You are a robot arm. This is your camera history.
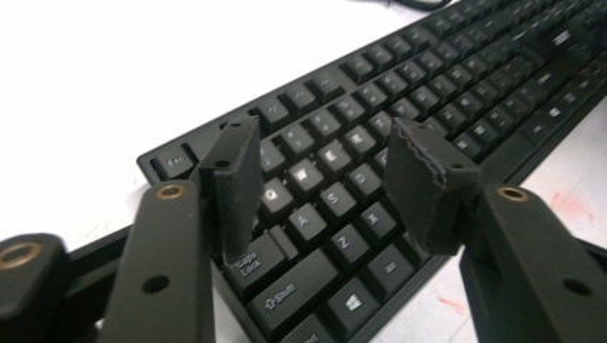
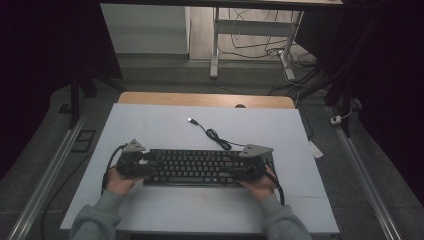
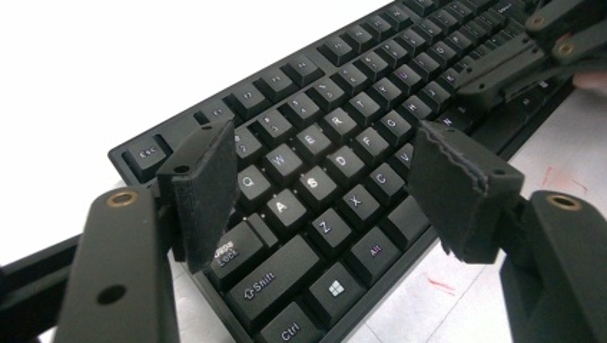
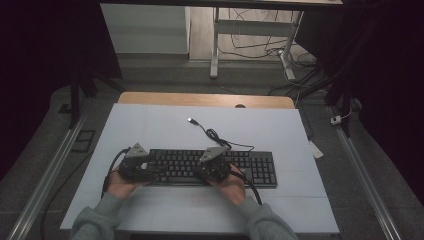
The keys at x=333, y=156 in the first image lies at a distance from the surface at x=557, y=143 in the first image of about 6.0 in.
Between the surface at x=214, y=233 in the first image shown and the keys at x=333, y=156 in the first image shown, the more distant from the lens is the keys at x=333, y=156 in the first image shown.
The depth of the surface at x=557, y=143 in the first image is 7.8 in.
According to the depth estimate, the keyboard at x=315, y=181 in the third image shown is 5.7 in from the camera.
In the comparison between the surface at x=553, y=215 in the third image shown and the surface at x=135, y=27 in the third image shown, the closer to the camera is the surface at x=553, y=215 in the third image shown.
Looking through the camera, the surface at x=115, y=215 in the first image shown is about 5.8 in away.
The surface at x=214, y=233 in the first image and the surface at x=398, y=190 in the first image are 2.3 in apart.
